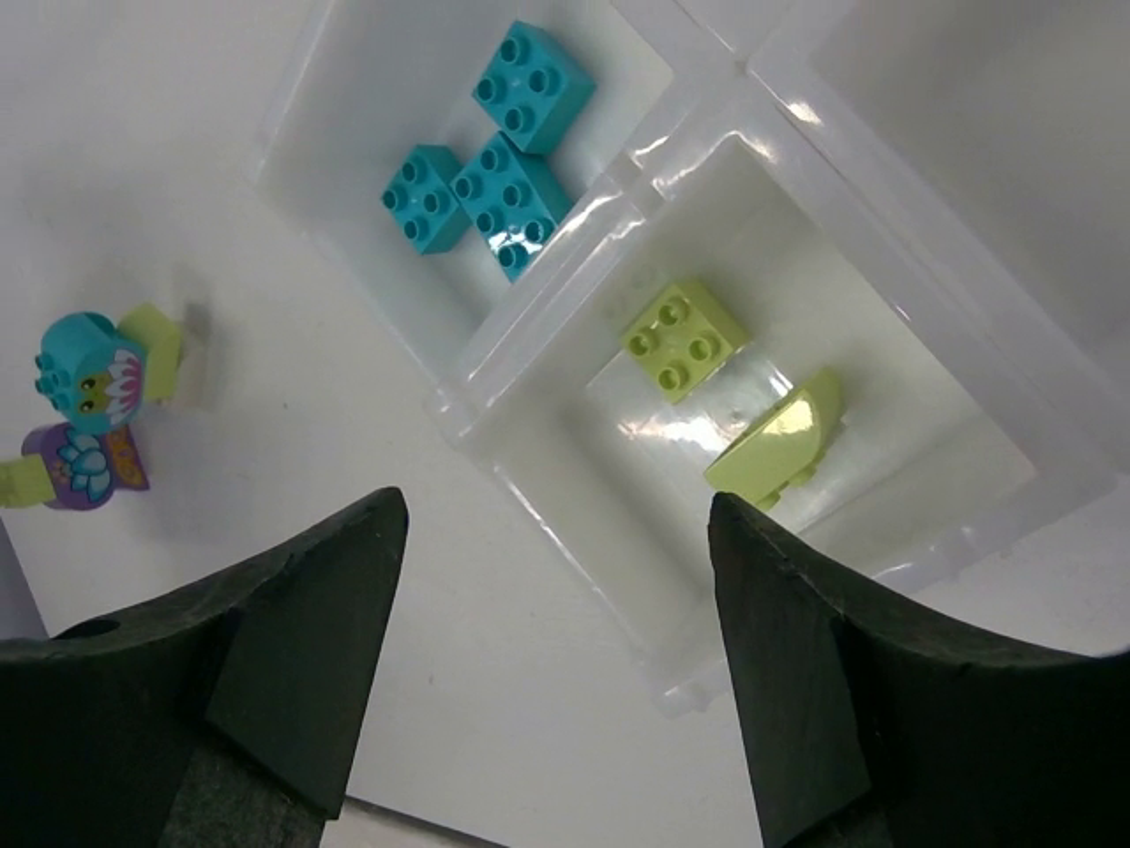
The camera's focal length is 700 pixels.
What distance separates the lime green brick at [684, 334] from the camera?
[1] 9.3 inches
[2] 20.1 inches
[1] 9.3 inches
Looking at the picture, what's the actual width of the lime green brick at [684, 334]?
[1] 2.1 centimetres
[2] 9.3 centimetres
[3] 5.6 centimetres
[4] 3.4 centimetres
[4] 3.4 centimetres
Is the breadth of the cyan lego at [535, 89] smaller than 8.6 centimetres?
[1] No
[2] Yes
[2] Yes
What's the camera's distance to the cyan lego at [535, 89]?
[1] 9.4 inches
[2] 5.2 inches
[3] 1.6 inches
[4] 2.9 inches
[1] 9.4 inches
